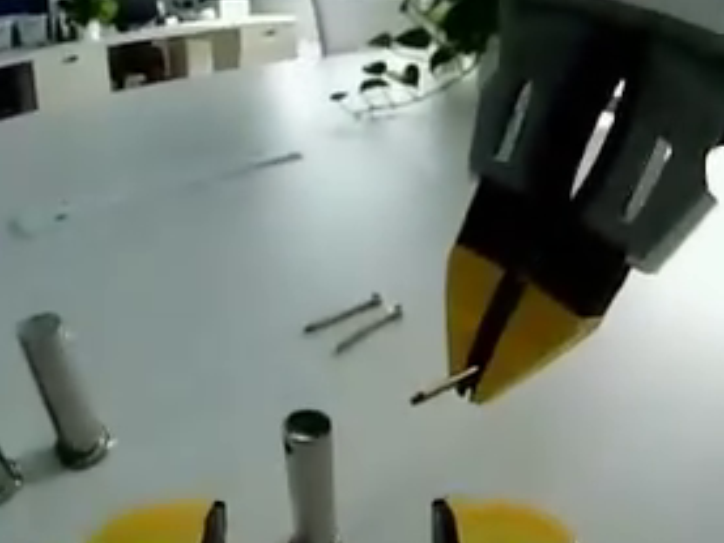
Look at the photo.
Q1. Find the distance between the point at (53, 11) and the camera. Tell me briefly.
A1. 394.9 cm.

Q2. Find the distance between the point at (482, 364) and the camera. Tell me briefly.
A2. 17.1 cm.

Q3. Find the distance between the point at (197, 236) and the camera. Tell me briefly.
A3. 39.0 cm.

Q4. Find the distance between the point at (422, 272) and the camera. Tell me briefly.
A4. 35.1 cm.

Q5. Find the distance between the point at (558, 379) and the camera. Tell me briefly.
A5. 25.8 cm.

